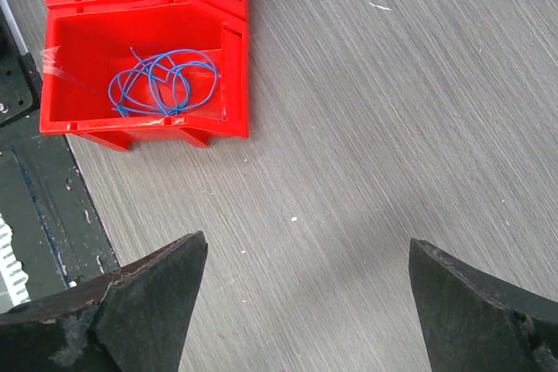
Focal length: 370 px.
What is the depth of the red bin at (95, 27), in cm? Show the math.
Actual span ~ 18.5 cm
Edge pixels: (44, 75), (247, 75)
Span in the image = 247 - 44 = 203 px
Distance from the camera = focal length * actual span / span in the image = 370 * 18.5 / 203 = 33.7 cm
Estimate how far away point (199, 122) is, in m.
0.318
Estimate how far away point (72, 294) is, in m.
0.085
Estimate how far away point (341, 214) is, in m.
0.367
